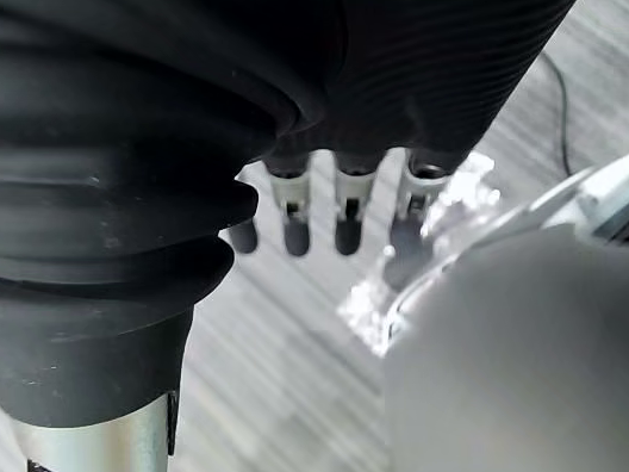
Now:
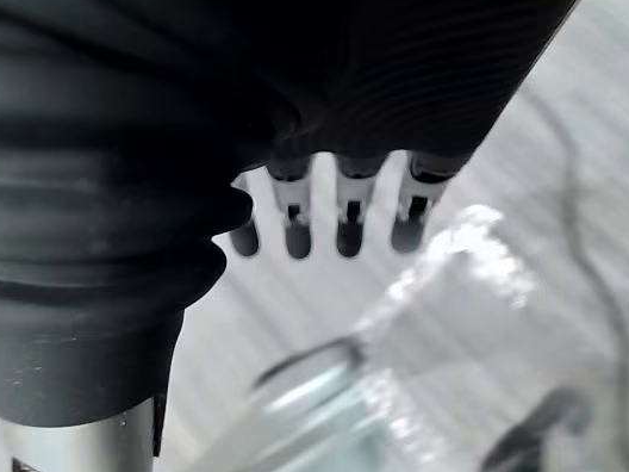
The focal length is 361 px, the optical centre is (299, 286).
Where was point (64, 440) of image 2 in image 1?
on the gripper
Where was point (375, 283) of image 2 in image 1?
[370, 249]
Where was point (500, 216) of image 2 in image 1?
[493, 165]
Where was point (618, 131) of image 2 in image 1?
[610, 56]
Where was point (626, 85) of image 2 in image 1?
[615, 3]
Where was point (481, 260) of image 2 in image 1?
[475, 212]
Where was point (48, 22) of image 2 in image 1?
on the gripper
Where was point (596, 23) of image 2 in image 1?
out of view
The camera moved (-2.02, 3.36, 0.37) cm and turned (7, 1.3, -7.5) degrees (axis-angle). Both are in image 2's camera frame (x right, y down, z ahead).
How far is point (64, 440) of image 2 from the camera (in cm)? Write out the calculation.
Match in image 1: it moves with the camera, so can't triangulate
Estimated depth ≈ 7.0 cm
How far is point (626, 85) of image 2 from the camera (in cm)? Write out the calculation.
Match in image 1: (615, 3)
Lens distortion: too large to triangulate
Estimated depth ≈ 56.3 cm
